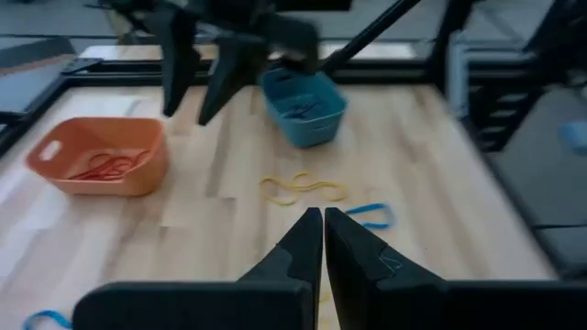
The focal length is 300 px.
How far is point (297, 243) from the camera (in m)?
0.08
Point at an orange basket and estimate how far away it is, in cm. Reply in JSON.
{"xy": [88, 138], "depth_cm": 43.3}
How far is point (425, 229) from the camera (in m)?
0.36
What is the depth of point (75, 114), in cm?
51.8
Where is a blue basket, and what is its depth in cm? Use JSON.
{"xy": [306, 104], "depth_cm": 53.4}
